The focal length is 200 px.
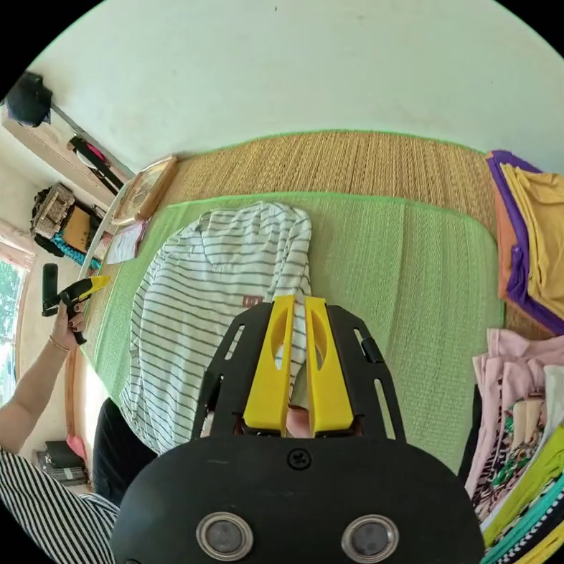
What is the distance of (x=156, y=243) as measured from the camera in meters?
0.73

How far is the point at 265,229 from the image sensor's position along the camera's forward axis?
0.52 metres

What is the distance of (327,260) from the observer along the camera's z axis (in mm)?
434

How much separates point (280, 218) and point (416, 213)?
1.094 ft

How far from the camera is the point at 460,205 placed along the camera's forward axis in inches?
14.07

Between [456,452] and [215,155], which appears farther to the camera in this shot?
[215,155]

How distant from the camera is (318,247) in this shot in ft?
1.49

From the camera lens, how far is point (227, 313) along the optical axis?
0.47 meters

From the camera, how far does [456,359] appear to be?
0.861 ft

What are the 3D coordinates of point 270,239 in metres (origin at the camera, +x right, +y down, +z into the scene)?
(-0.030, -0.106, 0.499)

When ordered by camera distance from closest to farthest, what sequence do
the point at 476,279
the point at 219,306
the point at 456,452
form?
the point at 456,452 < the point at 476,279 < the point at 219,306

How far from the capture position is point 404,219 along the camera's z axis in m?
0.40

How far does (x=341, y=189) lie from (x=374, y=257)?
0.713 feet

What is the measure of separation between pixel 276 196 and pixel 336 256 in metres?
0.27

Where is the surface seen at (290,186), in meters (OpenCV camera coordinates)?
(0.020, -0.277, 0.560)

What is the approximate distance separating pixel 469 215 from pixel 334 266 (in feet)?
1.21

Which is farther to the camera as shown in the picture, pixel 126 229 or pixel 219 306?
pixel 126 229

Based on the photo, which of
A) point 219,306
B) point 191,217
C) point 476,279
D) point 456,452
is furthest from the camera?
point 191,217

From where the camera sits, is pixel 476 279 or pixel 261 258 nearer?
pixel 476 279

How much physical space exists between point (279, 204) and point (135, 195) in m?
0.93

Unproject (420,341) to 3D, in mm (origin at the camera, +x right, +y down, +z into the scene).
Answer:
(252, 105, 303)

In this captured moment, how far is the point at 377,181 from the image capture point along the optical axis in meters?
0.46

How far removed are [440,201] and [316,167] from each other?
359mm
